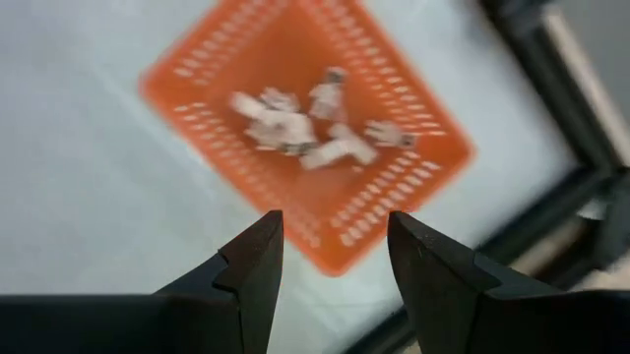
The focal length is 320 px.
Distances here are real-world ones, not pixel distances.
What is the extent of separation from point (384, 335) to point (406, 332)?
0.017 meters

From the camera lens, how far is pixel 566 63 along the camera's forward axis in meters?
0.218

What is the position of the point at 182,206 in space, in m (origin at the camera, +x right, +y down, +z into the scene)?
(-0.095, 0.023, 0.230)

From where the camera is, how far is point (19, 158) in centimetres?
21.2

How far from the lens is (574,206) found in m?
0.241

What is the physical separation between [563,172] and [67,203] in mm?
372

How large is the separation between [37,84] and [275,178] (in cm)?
16.4

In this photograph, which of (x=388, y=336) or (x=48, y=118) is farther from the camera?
(x=388, y=336)

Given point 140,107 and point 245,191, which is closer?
point 245,191

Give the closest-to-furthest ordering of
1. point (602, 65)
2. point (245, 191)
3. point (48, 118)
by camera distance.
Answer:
point (245, 191) < point (48, 118) < point (602, 65)

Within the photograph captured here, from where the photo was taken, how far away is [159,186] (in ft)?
0.740

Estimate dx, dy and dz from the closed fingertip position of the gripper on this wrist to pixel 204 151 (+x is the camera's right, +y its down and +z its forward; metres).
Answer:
(-0.068, -0.031, 0.059)

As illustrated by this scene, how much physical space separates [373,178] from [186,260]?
0.151 m

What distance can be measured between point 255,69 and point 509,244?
0.228 meters

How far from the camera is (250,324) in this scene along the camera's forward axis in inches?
2.58

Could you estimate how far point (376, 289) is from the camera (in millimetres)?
258

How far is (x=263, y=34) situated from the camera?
0.206 metres

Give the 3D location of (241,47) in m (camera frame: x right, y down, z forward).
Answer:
(-0.046, -0.081, 0.202)

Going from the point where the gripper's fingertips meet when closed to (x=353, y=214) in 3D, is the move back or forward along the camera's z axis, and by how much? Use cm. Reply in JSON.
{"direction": "forward", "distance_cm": 11.1}

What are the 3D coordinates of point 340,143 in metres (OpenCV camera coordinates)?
(0.017, -0.021, 0.210)

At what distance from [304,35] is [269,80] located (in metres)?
0.037

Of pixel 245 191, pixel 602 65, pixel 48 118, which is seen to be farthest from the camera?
pixel 602 65

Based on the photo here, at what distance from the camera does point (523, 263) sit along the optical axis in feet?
0.862

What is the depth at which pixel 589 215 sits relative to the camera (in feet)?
0.799

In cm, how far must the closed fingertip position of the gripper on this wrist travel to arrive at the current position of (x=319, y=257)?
8.4

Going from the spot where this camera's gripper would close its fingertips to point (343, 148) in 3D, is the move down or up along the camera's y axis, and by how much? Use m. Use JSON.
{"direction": "up", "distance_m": 0.036}
